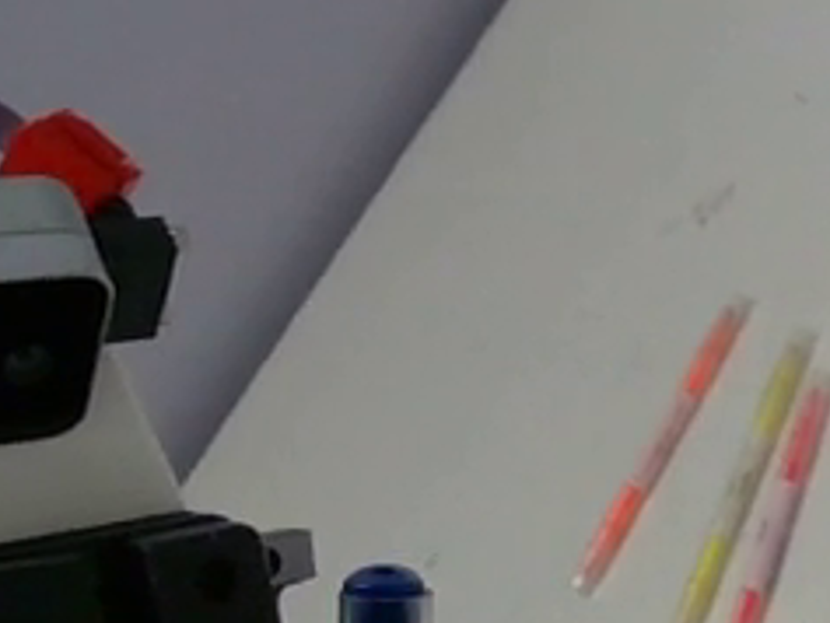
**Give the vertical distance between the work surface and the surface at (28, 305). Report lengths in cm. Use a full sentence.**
The surface at (28, 305) is 37cm above the work surface.

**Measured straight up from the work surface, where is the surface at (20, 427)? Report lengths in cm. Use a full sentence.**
Relative to the work surface, the height of the surface at (20, 427) is 36cm.

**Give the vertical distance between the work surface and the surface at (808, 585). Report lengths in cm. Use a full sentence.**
Relative to the work surface, the height of the surface at (808, 585) is 0cm.

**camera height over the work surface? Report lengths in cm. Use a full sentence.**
The camera is 46cm above the work surface.

